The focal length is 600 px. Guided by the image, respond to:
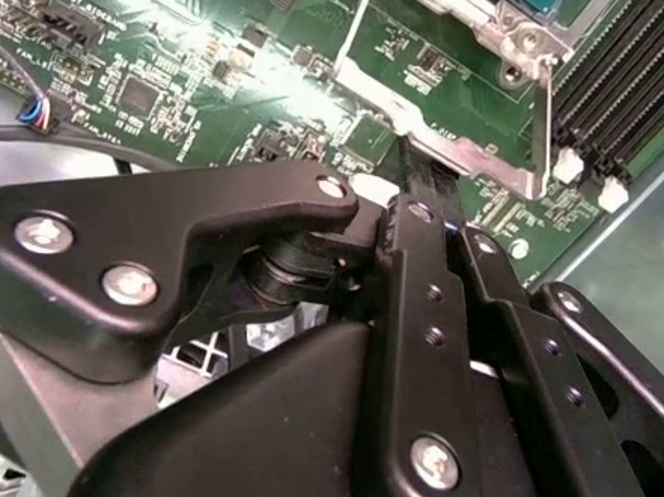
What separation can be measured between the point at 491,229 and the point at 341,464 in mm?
169

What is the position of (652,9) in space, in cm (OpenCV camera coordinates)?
(9.9, -7.3, 17.2)

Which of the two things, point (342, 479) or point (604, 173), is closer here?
point (342, 479)

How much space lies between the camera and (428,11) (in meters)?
0.178

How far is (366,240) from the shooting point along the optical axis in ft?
0.391

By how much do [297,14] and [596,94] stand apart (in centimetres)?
10.0

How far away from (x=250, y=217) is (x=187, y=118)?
0.399 feet

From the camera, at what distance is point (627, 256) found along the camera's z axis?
0.199 metres

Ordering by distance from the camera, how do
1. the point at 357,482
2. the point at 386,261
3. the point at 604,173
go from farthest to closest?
the point at 604,173
the point at 386,261
the point at 357,482

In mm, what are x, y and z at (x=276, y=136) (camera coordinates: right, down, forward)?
(-19, -39, 206)

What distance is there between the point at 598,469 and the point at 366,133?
0.486 feet

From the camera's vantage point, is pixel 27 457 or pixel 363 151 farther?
pixel 363 151

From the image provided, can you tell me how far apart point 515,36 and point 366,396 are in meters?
0.139

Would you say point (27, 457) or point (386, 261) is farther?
point (386, 261)

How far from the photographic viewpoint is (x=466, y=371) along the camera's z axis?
3.18 inches

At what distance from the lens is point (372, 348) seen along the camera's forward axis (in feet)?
0.276

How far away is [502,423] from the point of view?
8.5 cm

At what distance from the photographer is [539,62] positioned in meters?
0.181

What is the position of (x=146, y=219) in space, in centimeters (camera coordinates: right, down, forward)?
(-2.5, -0.4, 8.2)

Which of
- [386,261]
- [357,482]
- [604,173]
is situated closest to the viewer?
[357,482]

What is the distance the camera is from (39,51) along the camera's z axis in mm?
194

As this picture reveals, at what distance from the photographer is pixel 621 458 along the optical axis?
77 mm

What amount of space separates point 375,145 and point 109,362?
0.149 meters
